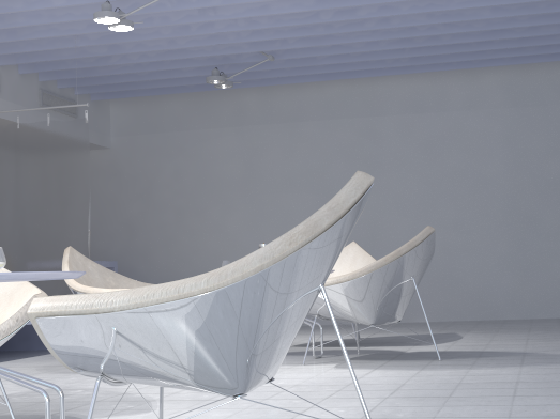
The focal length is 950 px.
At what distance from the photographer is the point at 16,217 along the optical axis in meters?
7.92

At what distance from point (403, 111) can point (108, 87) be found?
9.81 ft

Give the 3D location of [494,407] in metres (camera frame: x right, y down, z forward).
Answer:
(0.76, 0.71, 3.31)

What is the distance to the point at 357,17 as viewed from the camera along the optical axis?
287 inches

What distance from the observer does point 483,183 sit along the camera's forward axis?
9.45 m

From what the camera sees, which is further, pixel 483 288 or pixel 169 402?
pixel 483 288

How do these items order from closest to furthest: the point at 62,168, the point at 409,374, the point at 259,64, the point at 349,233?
the point at 349,233 < the point at 409,374 < the point at 62,168 < the point at 259,64

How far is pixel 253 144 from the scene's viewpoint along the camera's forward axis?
33.2 feet

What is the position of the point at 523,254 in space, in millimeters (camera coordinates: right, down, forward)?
(2415, 451, 9298)

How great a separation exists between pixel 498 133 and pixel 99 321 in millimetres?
7851

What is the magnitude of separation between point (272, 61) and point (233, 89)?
1.38 metres

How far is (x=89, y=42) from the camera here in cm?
788

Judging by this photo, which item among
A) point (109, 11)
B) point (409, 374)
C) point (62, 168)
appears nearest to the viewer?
point (409, 374)

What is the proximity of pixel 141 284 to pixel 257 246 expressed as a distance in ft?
12.1

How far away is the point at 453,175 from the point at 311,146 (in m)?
1.52

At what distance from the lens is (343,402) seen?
366 cm

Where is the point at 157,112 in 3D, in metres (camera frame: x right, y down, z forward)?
(-1.32, -1.05, 10.45)

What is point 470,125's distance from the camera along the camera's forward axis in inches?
375

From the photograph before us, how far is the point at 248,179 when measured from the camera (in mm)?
10123

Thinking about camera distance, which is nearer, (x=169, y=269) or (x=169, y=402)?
(x=169, y=402)

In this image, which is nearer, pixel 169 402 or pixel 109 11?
pixel 169 402

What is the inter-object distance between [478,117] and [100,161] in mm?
4134

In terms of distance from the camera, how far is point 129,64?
893 centimetres
